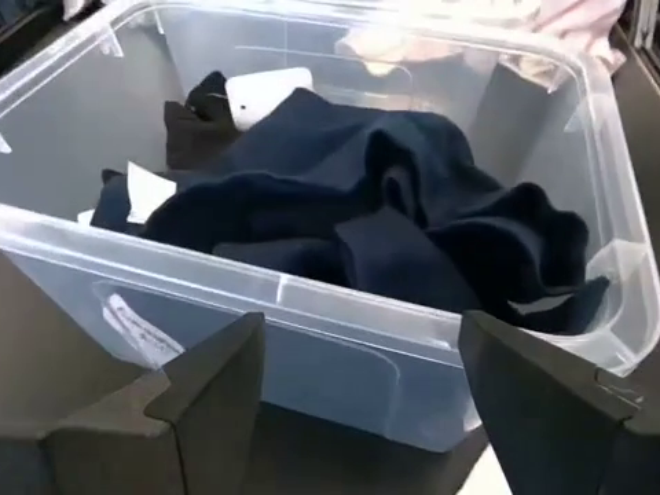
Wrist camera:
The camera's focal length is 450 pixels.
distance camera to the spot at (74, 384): 25.6cm.
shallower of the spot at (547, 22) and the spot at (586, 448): The spot at (586, 448).
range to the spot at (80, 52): 23.6cm.
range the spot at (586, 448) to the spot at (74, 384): 27.3cm.
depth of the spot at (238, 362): 8.2cm.
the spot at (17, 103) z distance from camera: 20.3cm.
